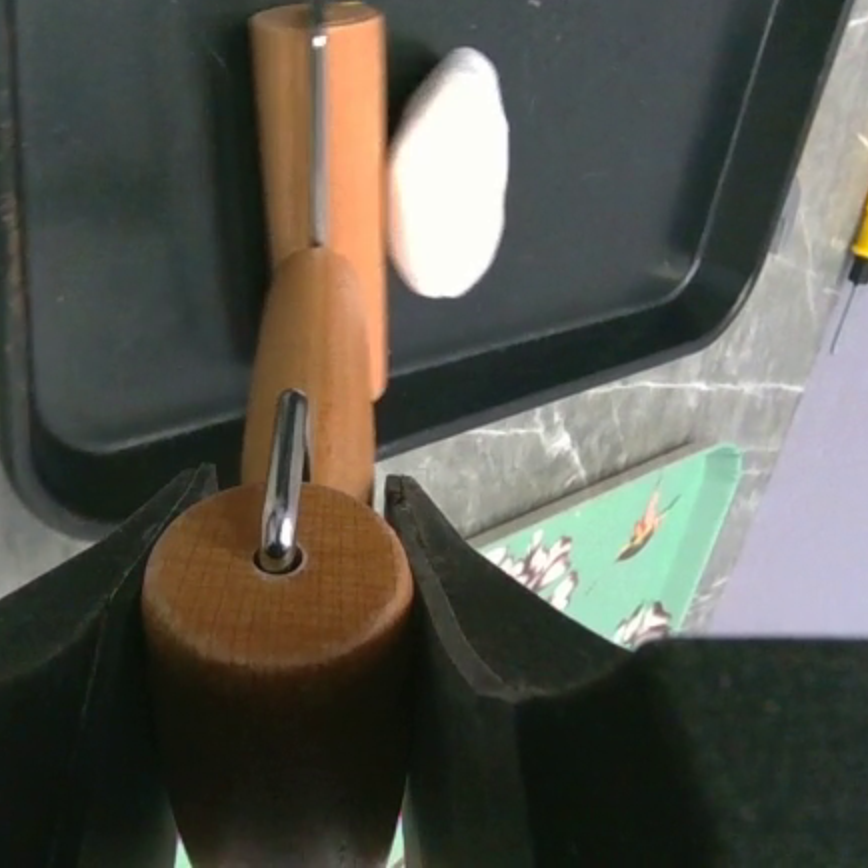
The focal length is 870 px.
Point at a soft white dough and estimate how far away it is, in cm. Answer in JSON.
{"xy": [453, 137], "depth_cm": 23.8}
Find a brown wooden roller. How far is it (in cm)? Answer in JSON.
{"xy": [281, 27], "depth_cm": 19.6}
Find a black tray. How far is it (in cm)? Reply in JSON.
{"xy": [653, 19], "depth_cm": 30.9}
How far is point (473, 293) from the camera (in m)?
0.309
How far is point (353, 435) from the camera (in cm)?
14.3
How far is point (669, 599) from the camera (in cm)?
55.8
